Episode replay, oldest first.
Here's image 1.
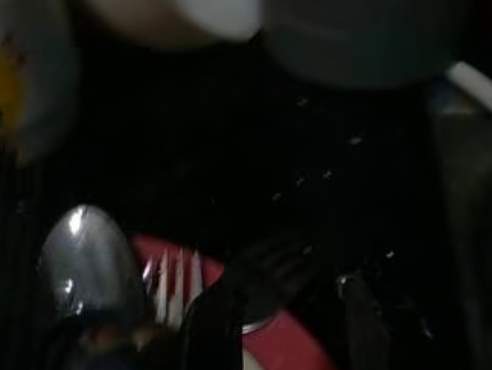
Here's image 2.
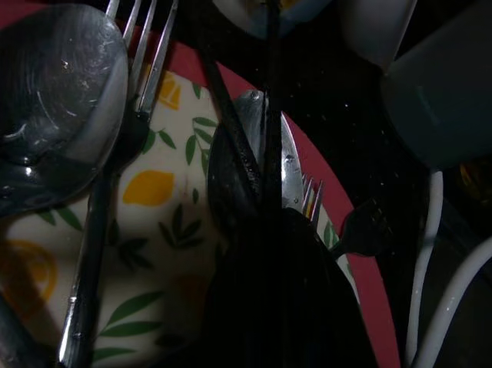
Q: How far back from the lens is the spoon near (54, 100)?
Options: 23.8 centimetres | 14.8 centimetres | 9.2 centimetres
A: 9.2 centimetres
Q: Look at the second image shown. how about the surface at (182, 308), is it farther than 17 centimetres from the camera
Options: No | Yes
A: No
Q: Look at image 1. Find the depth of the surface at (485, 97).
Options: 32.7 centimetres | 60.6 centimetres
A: 32.7 centimetres
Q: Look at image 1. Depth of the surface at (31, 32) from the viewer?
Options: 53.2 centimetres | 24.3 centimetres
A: 24.3 centimetres
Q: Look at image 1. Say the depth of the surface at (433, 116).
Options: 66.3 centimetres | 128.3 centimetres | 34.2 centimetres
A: 34.2 centimetres
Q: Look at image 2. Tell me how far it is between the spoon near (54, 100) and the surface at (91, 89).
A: 1.1 centimetres.
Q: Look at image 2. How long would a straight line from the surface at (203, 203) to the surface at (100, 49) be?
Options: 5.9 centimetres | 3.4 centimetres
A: 5.9 centimetres
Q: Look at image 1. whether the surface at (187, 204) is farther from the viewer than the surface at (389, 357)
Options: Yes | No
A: Yes
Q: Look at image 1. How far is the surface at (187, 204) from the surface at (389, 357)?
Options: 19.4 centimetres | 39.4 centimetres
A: 19.4 centimetres
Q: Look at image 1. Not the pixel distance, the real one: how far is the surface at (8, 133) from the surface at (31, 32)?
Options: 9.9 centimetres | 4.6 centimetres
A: 4.6 centimetres
